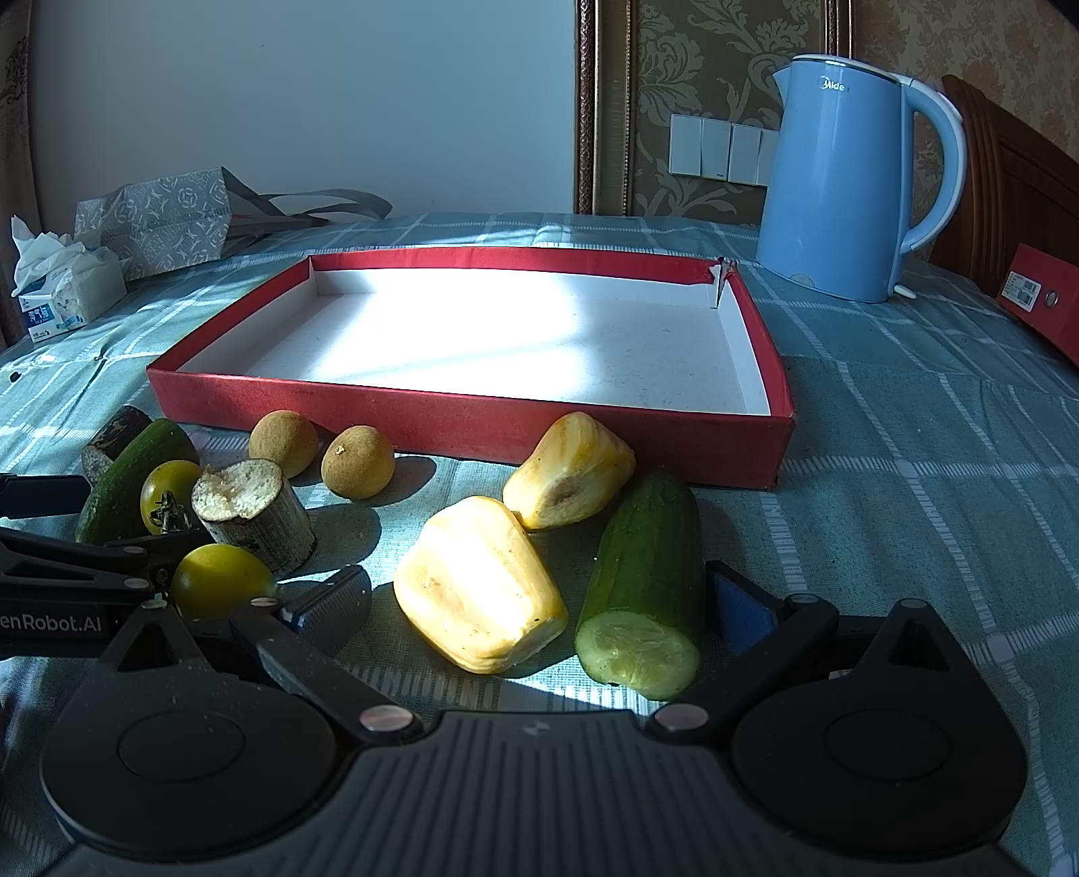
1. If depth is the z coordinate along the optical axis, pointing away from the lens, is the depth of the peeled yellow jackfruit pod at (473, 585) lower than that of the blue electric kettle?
yes
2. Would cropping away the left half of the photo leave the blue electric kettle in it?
yes
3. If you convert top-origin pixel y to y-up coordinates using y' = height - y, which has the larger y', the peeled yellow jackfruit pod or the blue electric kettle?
the blue electric kettle
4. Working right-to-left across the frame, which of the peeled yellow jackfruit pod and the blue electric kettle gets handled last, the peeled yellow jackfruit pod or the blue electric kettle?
the peeled yellow jackfruit pod
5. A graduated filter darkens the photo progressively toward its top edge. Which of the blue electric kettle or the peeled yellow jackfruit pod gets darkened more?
the blue electric kettle
